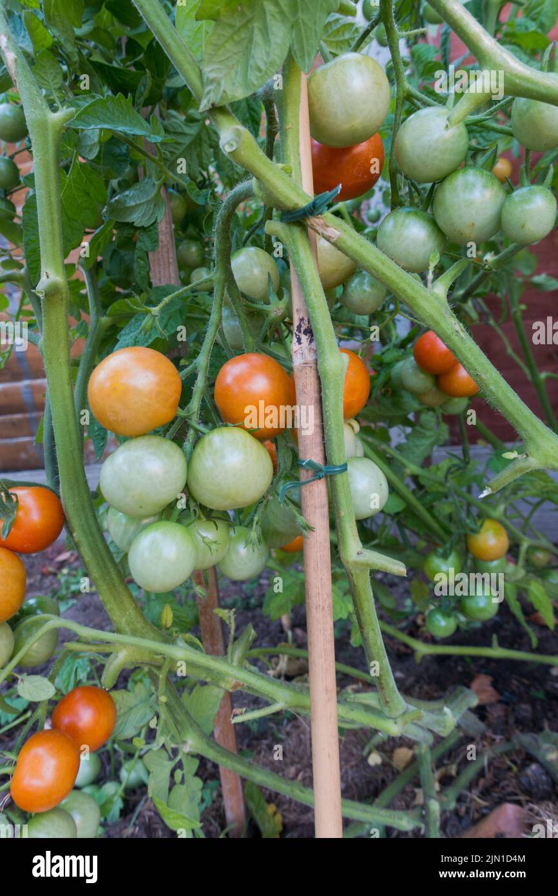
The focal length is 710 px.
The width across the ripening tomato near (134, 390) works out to 5.5 cm.
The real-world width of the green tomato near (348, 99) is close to 5.0 cm.
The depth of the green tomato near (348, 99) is 41.9 cm.
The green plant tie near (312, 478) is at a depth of 42.5 cm.
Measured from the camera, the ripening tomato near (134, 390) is 41.1 cm away.
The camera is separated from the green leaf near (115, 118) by 43.8 cm.
